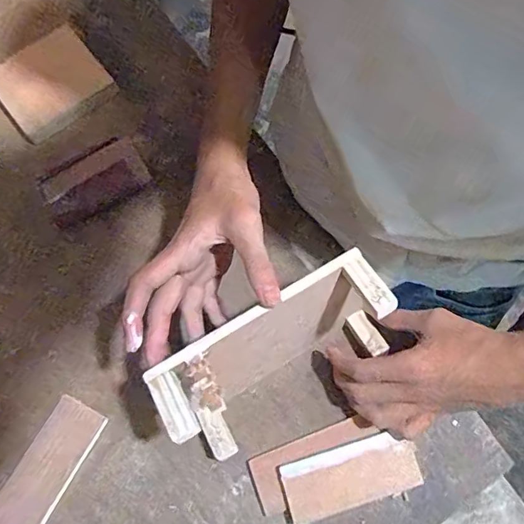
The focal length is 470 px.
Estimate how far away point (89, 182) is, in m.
0.504
